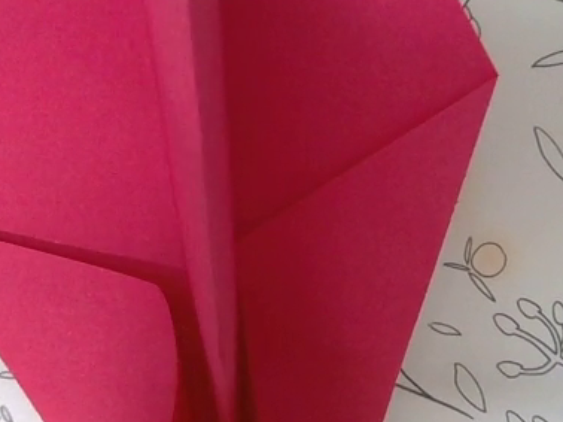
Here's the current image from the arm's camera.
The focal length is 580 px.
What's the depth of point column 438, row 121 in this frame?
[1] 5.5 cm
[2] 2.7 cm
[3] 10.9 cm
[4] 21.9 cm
[3]
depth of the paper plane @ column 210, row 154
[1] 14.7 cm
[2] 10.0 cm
[2]
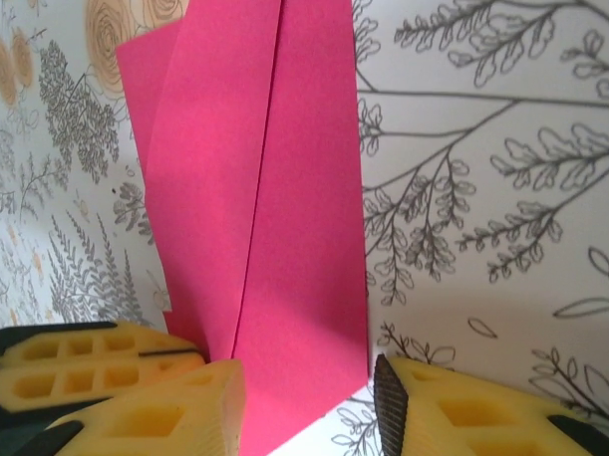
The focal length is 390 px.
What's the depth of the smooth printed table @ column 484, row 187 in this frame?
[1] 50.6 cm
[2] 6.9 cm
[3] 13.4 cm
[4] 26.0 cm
[2]
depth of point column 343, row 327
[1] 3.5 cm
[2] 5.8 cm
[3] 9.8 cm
[3]
